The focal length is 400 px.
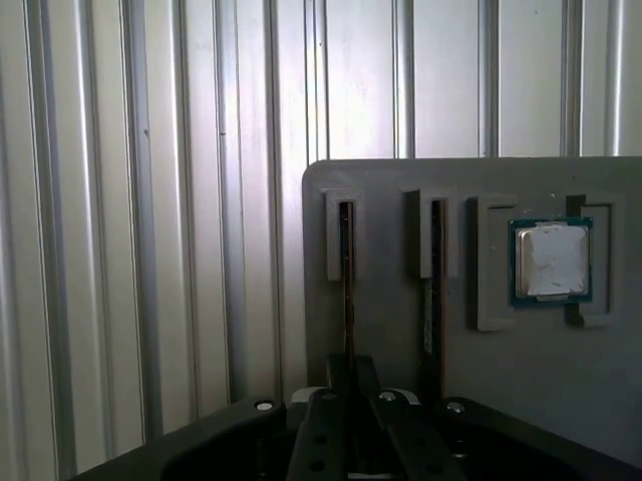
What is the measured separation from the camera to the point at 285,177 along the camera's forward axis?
17.8 cm

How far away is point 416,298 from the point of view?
174 millimetres

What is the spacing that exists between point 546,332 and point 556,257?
0.122 ft

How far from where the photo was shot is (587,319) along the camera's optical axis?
16.9cm

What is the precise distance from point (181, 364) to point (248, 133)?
0.11 metres

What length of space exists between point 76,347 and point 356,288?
12.9 cm

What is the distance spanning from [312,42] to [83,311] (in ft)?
0.52

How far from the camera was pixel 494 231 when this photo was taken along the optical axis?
16.6 centimetres

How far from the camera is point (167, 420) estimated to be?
0.18 meters

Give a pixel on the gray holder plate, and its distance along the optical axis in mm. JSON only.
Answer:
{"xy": [402, 189], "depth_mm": 170}

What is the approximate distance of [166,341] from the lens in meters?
0.18

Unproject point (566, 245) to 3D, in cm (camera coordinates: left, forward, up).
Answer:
(-10.2, 16.4, 0.0)

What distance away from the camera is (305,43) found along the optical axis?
0.575ft

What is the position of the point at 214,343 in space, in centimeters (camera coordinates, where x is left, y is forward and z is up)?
(4.9, 18.1, -4.5)

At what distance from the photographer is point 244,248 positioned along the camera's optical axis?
0.18 meters

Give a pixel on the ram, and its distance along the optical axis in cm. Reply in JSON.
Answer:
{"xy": [346, 280], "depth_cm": 16.9}
